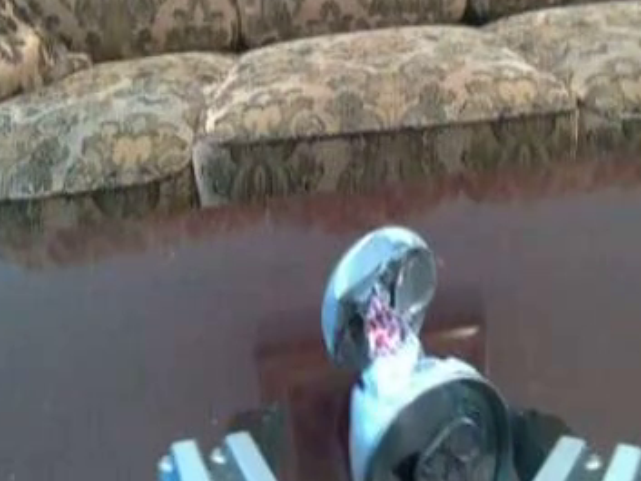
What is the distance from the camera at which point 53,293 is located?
0.379 m

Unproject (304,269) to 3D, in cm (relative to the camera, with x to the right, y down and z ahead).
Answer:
(-1.0, 1.3, 36.5)

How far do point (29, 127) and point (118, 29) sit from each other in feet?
1.529

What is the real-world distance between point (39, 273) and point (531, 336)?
0.316 m

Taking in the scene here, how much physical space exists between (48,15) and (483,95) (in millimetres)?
991

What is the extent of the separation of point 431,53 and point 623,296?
2.433 ft

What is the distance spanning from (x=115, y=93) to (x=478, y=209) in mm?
783

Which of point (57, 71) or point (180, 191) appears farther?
point (57, 71)

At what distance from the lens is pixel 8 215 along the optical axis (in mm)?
840

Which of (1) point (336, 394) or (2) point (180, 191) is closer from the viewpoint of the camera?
(1) point (336, 394)

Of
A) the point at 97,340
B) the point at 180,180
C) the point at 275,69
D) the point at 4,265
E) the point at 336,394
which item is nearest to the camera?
the point at 336,394

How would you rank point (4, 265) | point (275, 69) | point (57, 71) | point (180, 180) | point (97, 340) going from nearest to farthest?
point (97, 340)
point (4, 265)
point (180, 180)
point (275, 69)
point (57, 71)

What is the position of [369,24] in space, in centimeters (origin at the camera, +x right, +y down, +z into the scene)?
(11.2, -36.8, 133.2)

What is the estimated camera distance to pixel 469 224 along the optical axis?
1.252 ft

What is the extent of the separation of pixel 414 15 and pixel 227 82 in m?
0.495

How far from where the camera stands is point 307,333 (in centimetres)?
30.6

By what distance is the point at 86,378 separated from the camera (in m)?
0.298

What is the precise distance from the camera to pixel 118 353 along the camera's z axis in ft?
1.032

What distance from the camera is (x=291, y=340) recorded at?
0.302m

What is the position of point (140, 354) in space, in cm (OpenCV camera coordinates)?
(-9.2, 4.4, 31.0)

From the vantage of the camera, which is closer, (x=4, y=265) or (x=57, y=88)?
(x=4, y=265)

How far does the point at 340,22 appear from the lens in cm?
132.5

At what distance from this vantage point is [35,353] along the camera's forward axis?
32.4cm
